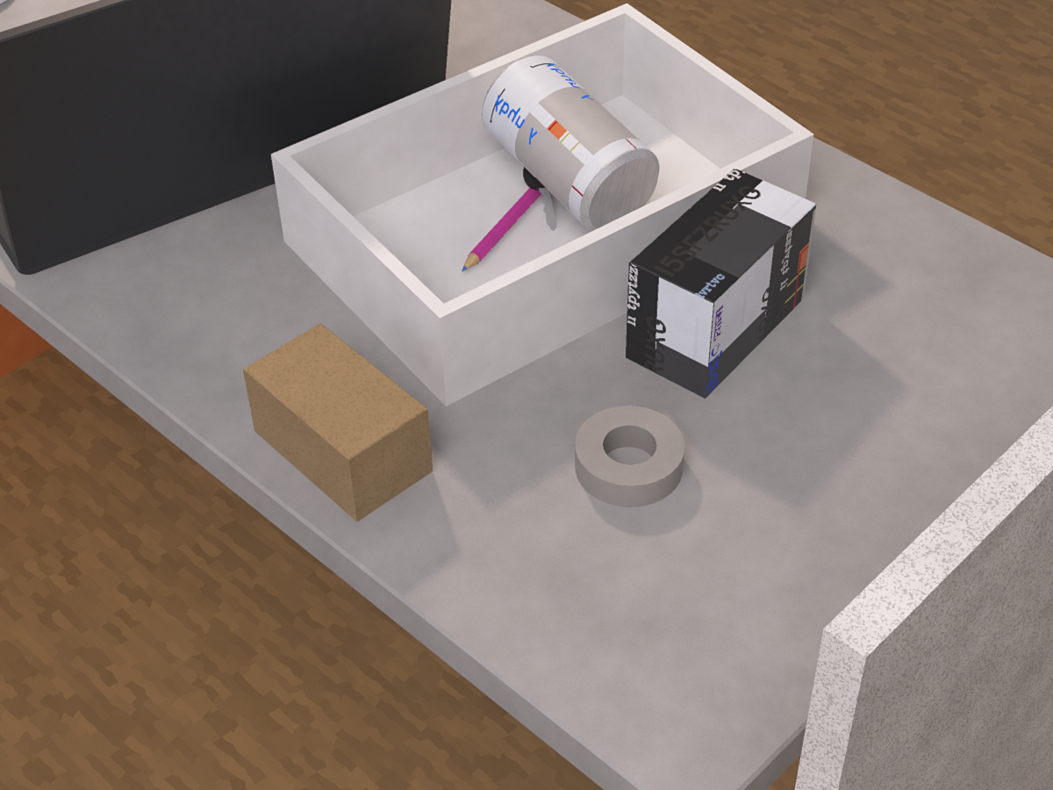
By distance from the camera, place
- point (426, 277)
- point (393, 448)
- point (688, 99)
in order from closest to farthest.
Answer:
point (393, 448) → point (426, 277) → point (688, 99)

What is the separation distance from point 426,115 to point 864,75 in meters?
1.894

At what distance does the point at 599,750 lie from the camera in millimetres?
886

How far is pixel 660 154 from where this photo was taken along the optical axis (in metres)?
1.238

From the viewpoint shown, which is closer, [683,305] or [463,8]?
[683,305]

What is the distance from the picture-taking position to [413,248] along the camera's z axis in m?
1.167

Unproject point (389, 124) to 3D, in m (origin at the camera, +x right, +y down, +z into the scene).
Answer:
(-0.094, -0.185, 1.162)

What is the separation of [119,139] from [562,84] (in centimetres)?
29.4

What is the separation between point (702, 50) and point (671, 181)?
6.026ft

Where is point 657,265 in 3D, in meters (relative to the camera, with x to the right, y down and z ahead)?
(0.079, -0.078, 1.031)

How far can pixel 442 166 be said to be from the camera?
1.217 metres

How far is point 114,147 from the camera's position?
110.7cm

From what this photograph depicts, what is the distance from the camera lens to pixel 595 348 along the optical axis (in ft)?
3.605

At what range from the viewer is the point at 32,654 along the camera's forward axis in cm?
208.8

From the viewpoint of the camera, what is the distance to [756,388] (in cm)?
107.1

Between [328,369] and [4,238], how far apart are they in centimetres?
30.2

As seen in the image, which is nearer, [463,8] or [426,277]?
[426,277]
